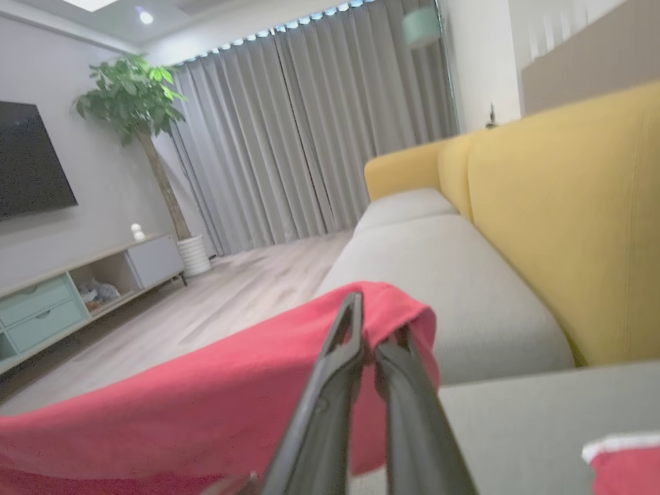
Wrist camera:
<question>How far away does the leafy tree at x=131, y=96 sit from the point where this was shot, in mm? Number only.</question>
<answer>2869</answer>
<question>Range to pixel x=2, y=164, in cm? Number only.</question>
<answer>219.1</answer>
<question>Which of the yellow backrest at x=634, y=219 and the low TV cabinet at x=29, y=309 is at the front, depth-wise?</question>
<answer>yellow backrest</answer>
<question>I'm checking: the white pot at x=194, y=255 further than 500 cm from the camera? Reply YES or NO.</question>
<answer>NO.</answer>
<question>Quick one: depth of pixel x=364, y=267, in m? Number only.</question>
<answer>1.015</answer>
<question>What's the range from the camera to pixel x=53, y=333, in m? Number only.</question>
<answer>1.986</answer>
